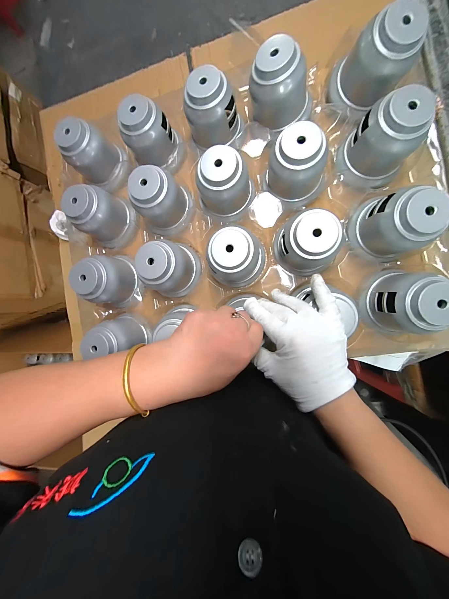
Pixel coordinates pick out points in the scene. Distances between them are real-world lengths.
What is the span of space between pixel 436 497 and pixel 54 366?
384 mm

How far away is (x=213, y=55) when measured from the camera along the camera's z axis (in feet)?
1.524

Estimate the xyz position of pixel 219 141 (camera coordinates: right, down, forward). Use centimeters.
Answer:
(-0.8, -24.9, 33.2)

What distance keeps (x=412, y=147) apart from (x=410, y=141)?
1.1 cm

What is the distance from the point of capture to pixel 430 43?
37.5 cm

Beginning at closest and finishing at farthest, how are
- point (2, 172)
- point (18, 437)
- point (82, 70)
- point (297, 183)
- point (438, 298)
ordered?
1. point (18, 437)
2. point (438, 298)
3. point (297, 183)
4. point (82, 70)
5. point (2, 172)

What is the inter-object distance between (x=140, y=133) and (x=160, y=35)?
0.420 metres

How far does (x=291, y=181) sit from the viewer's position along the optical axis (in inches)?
11.44

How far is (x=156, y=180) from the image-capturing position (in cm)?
28.3

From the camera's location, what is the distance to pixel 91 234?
352 millimetres

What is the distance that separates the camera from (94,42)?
1.742 feet

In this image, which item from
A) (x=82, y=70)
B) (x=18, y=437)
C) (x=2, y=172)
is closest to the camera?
(x=18, y=437)

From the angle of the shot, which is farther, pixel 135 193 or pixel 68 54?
pixel 68 54

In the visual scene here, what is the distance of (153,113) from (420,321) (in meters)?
0.437

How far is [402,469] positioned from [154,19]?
3.096 ft

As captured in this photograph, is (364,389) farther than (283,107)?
Yes

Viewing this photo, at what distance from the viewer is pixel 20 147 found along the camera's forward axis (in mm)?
954

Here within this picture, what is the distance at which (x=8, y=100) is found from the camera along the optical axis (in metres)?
0.951

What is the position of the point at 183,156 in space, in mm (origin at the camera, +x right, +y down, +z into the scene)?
(-71, -246, 363)

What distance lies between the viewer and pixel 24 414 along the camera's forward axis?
16.8cm

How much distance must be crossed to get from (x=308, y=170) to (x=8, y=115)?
1.377 meters

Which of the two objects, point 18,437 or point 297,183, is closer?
point 18,437

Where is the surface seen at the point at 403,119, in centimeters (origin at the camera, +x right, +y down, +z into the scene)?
(19.8, -19.9, 23.4)
